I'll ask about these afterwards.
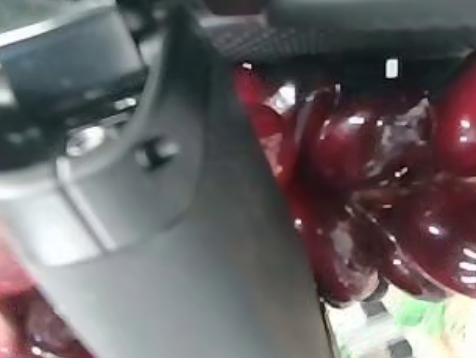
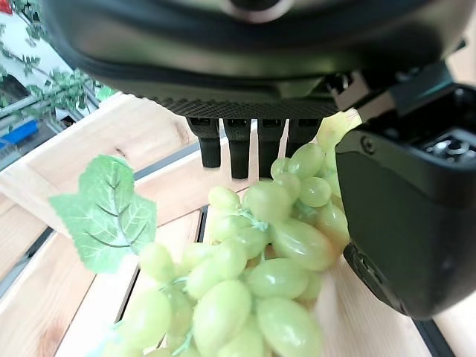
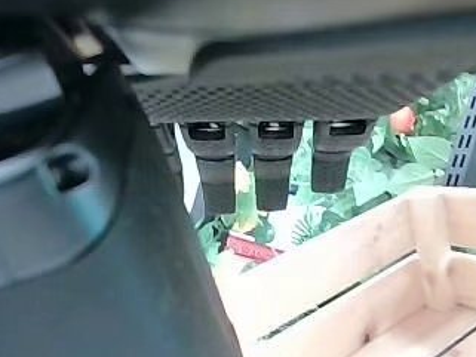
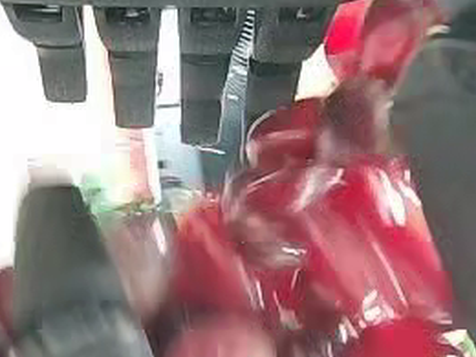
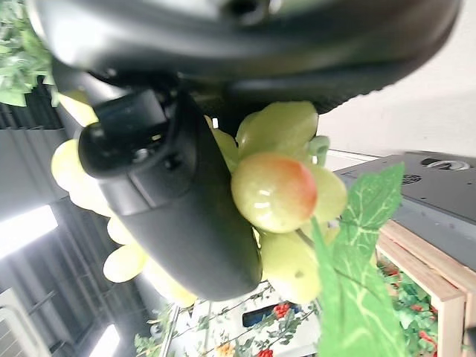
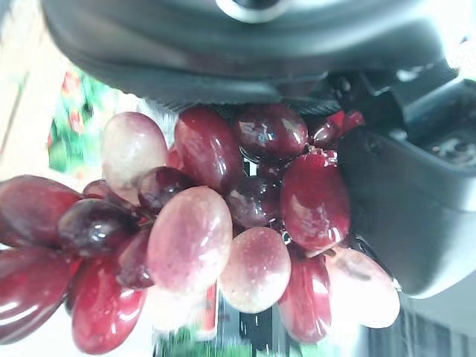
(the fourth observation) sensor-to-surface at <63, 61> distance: 145 millimeters
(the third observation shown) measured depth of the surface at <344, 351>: 392 millimeters
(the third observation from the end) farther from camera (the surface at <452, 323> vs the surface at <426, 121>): The surface at <452, 323>
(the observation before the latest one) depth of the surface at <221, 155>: 69 millimeters
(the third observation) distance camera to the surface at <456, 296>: 430 millimeters
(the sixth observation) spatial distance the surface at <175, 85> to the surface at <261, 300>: 63 millimeters
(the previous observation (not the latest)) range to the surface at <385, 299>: 69 millimeters
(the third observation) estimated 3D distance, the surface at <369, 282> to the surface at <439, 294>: 80 millimeters
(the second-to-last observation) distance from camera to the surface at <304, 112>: 77 millimeters
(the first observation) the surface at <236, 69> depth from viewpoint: 108 millimeters
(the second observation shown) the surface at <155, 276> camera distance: 124 millimeters
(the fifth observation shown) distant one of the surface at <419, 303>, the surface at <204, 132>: The surface at <419, 303>
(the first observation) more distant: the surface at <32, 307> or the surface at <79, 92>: The surface at <32, 307>
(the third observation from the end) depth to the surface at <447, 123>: 80 millimeters
